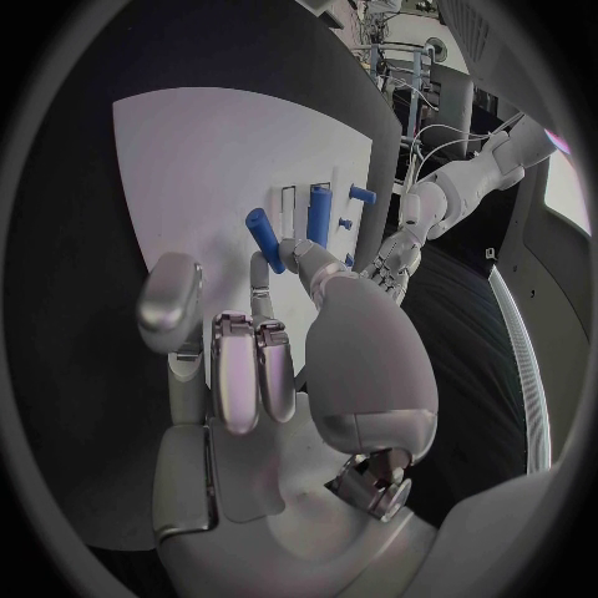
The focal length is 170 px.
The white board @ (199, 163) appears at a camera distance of 88 mm.
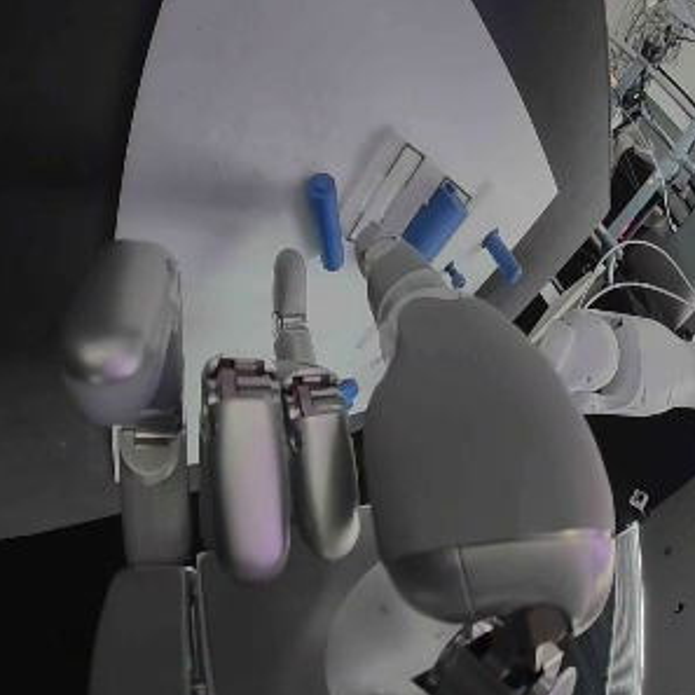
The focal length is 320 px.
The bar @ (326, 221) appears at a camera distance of 152 mm.
